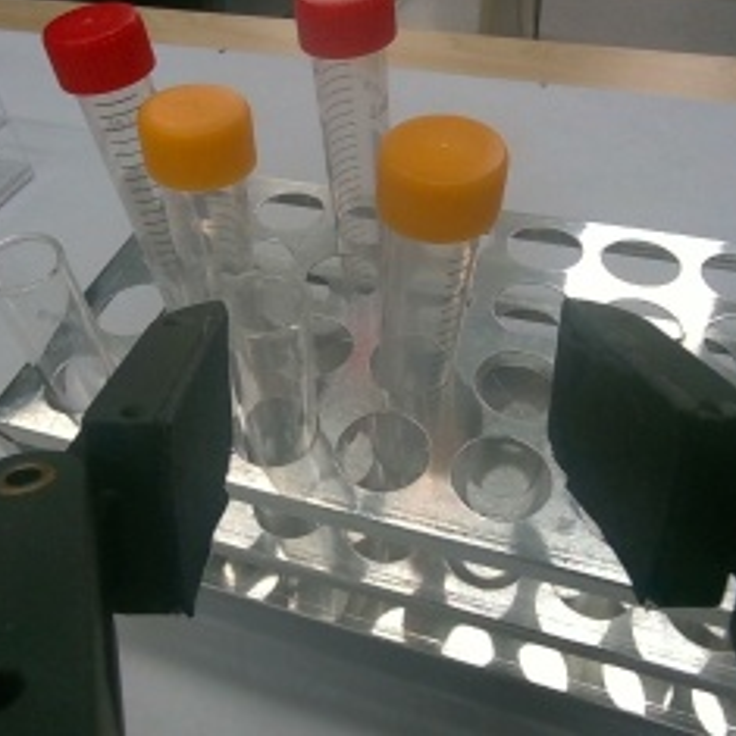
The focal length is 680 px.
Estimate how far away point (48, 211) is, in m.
0.329
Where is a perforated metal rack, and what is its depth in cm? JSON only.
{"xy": [414, 540], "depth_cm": 12.5}
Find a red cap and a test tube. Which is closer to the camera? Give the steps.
Red cap: pixel (98, 42), depth ≈ 13.4 cm
Test tube: pixel (443, 161), depth ≈ 10.5 cm
Comparison: 10.5 < 13.4
Closer to the camera: test tube
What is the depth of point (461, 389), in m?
0.142
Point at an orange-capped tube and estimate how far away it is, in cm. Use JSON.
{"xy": [195, 120], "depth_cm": 11.8}
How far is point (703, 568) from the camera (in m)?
0.079
